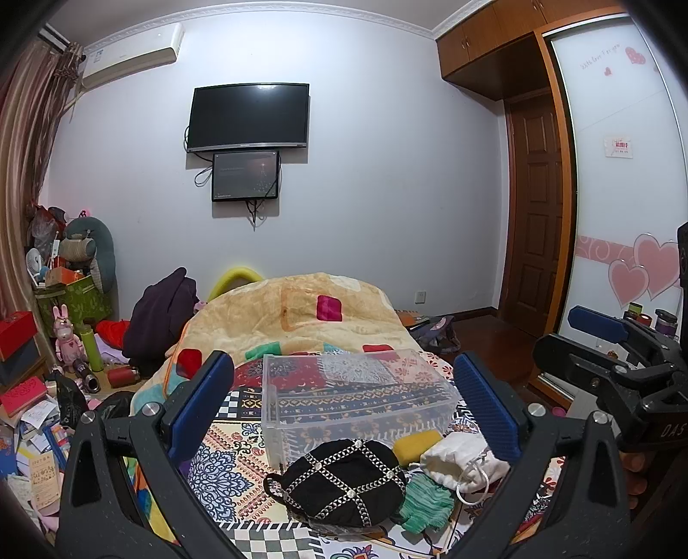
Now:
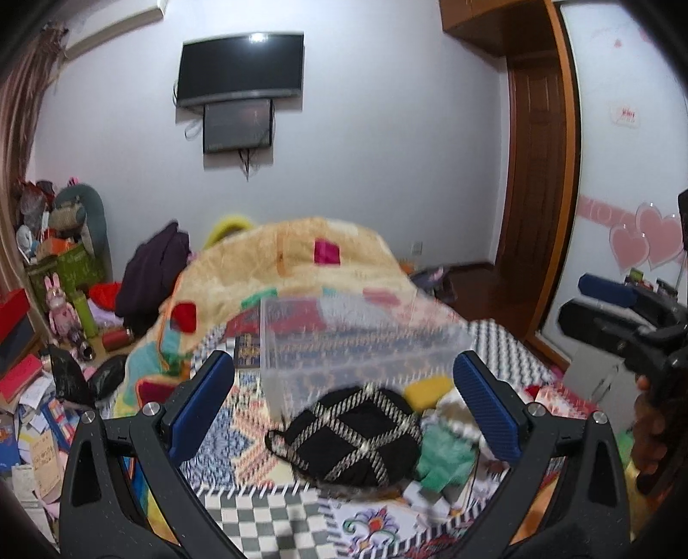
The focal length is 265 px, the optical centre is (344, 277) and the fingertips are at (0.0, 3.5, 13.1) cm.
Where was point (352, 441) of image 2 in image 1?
[341, 486]
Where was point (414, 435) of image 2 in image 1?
[398, 482]
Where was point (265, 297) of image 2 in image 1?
[268, 352]
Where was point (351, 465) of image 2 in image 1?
[339, 506]
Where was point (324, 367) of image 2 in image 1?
[321, 421]
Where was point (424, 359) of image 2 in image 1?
[416, 414]
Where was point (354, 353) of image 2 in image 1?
[350, 408]
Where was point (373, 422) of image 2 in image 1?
[361, 471]
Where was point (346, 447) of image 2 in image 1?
[335, 491]
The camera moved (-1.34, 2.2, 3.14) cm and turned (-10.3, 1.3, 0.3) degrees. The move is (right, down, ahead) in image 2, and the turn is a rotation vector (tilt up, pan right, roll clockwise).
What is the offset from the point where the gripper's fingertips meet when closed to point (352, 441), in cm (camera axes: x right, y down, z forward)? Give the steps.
Match in image 1: (341, 486)
Lens distortion: too large to triangulate
Estimated depth ≈ 18.6 cm
Right of the camera ≈ 0.6 cm
Down from the camera ≈ 13.4 cm
Offset = (right, down, depth) − fingertips = (0.6, 13.4, 18.6) − (0.0, 3.5, 13.1) = (0.6, 9.9, 5.5) cm
Would closing now pinch that exact spot? no
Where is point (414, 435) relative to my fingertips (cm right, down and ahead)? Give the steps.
Match in image 1: (398, 482)
Lens distortion: too large to triangulate
Estimated depth ≈ 19.8 cm
Right of the camera ≈ 6.2 cm
Down from the camera ≈ 14.0 cm
Offset = (right, down, depth) − fingertips = (6.2, 14.0, 19.8) − (0.0, 3.5, 13.1) = (6.2, 10.5, 6.7) cm
Would closing now pinch that exact spot? no
